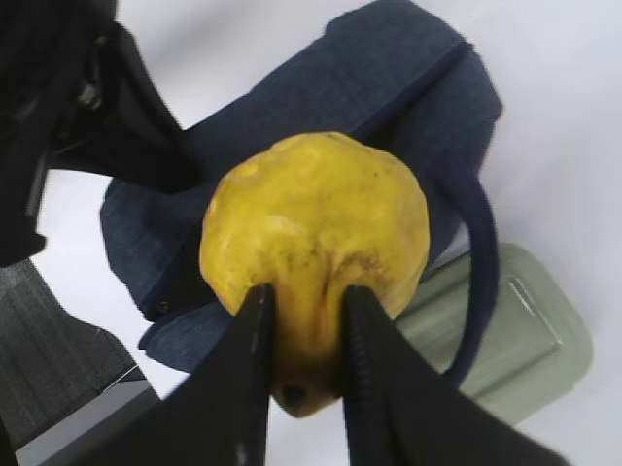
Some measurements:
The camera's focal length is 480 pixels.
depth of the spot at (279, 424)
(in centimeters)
I'd estimate 38.6 centimeters.

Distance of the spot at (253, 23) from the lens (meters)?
Approximately 0.477 meters.

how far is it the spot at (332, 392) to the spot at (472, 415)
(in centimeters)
4.9 centimeters

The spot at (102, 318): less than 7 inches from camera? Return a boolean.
false

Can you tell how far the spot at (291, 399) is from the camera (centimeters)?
10.8 centimeters from the camera.

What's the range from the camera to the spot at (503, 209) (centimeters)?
Around 40.2 centimeters.

